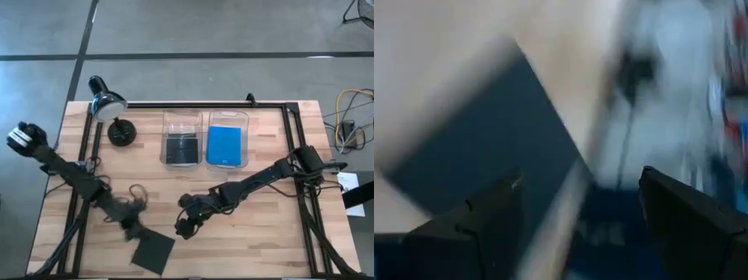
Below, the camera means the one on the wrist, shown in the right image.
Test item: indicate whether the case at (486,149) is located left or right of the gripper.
left
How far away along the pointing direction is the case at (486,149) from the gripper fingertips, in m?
0.054
